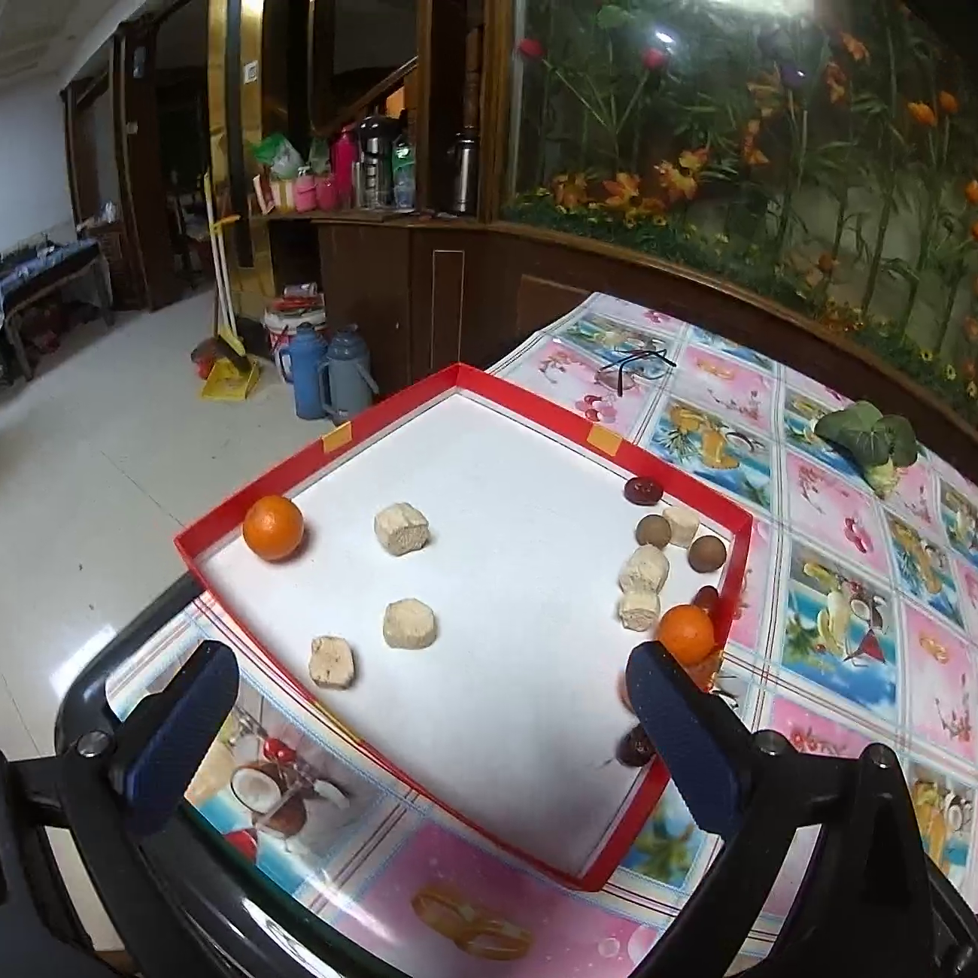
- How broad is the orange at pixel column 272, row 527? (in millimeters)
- 34 millimetres
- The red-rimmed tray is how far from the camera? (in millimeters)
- 194 millimetres
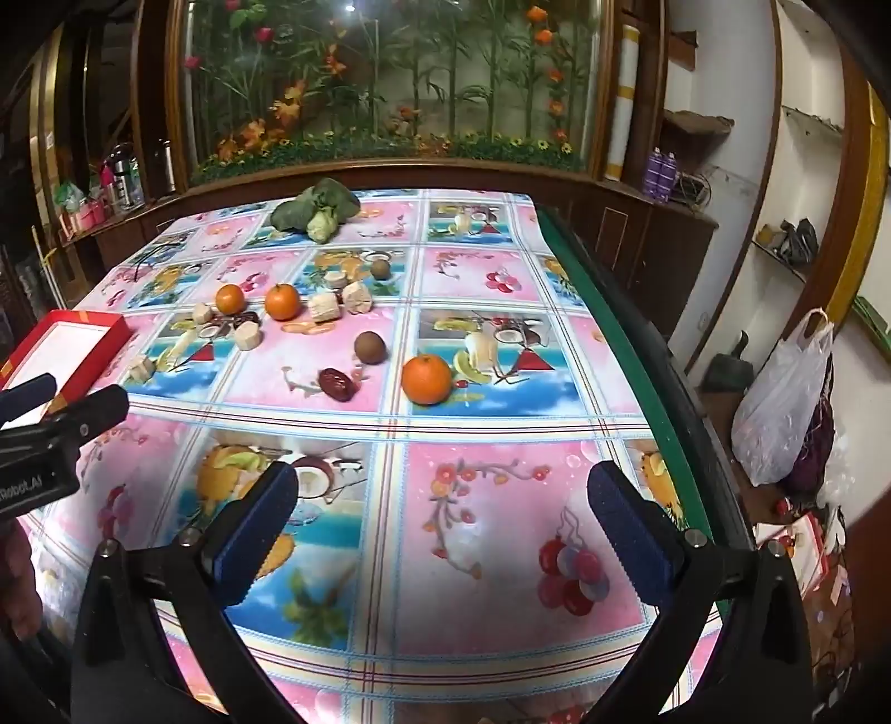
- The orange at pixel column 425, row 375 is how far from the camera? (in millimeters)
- 212 millimetres
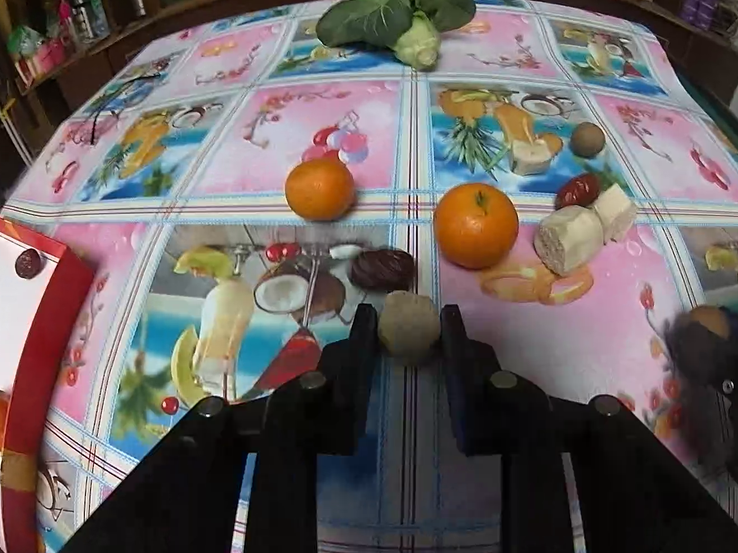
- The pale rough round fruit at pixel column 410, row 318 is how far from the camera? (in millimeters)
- 112 millimetres
